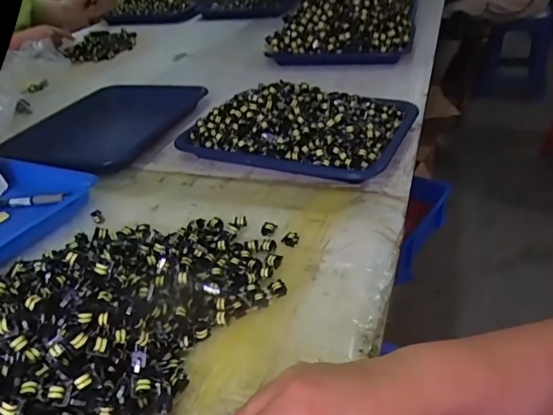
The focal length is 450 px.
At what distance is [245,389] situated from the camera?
33.6 centimetres

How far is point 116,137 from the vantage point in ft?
2.612

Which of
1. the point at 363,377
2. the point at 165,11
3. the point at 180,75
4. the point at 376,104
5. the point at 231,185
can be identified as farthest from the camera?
the point at 165,11

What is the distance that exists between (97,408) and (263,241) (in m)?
0.222

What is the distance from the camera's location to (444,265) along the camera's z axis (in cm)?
121.2

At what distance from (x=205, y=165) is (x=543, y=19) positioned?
2.135 metres

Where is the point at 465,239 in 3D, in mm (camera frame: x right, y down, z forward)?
(514, 88, 1196)

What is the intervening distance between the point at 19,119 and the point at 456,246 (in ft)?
3.575

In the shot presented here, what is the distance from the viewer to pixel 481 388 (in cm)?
28.5

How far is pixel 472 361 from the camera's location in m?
0.304

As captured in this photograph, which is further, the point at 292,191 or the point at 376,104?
the point at 376,104

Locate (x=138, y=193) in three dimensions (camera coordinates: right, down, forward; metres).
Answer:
(-0.186, -0.019, 0.613)

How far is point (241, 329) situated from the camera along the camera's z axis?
38.0 cm

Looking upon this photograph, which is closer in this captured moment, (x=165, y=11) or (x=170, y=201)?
(x=170, y=201)

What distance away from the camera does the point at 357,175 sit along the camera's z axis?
1.875 ft

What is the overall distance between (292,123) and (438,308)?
0.854 metres

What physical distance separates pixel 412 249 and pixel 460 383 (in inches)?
21.58

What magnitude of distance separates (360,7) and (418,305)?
781 millimetres

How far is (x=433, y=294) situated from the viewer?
1236 millimetres

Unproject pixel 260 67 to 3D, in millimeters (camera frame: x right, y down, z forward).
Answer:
(-36, -333, 1075)

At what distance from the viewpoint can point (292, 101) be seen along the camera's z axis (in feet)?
2.166

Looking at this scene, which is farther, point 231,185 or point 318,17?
point 318,17

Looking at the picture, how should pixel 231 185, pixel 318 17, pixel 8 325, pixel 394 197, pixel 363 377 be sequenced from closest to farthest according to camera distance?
pixel 363 377, pixel 8 325, pixel 394 197, pixel 231 185, pixel 318 17
